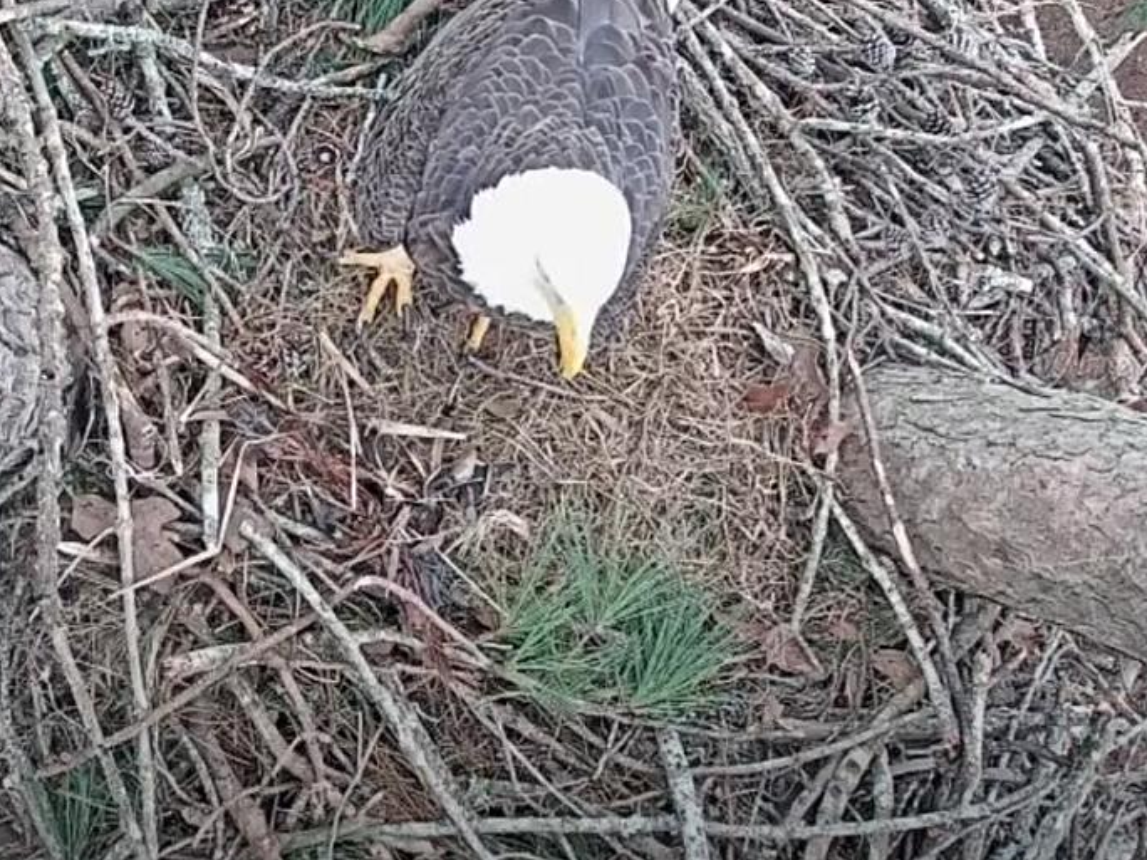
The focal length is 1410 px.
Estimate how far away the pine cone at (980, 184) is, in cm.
278.7
